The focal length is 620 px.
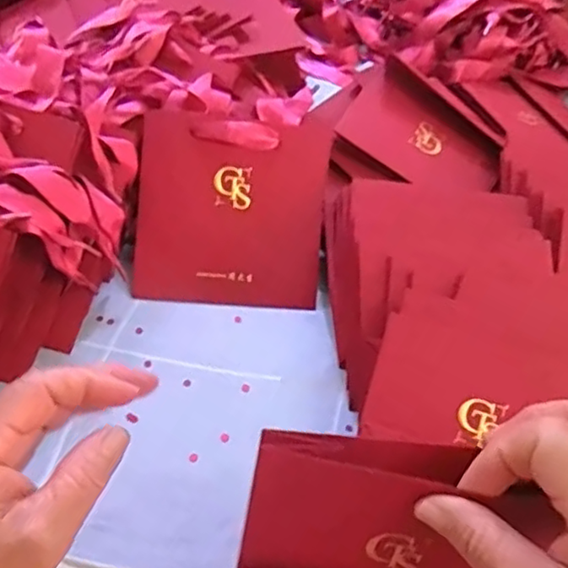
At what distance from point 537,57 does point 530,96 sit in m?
0.056

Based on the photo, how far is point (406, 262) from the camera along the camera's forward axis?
1.418ft

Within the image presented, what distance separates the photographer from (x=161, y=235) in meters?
0.467

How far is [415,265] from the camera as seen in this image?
43.0cm

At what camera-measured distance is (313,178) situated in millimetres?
491

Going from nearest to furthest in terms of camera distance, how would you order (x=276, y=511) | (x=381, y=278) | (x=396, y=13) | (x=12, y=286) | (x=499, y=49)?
(x=276, y=511) → (x=12, y=286) → (x=381, y=278) → (x=499, y=49) → (x=396, y=13)

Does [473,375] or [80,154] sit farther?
[80,154]

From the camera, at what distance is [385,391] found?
1.241 feet

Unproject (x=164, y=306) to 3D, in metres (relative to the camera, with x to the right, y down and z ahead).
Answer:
(-0.090, 0.017, 0.461)

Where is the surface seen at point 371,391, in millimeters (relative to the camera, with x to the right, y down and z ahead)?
(54, 66, 377)

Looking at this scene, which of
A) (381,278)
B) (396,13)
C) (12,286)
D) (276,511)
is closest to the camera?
(276,511)

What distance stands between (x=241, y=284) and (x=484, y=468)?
0.271 metres

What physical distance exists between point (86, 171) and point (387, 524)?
31.4cm

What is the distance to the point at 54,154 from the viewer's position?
0.443m

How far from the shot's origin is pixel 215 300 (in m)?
0.471

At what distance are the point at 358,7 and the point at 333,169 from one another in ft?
1.253

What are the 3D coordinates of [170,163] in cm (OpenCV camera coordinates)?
(-8.6, -8.9, 47.2)

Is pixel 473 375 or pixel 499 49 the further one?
pixel 499 49

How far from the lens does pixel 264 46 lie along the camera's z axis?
26.17 inches

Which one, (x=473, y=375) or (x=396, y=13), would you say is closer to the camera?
(x=473, y=375)

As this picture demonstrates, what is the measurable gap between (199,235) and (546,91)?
51.4 cm

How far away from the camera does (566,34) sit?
761 millimetres

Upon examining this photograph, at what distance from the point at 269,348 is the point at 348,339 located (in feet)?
0.192
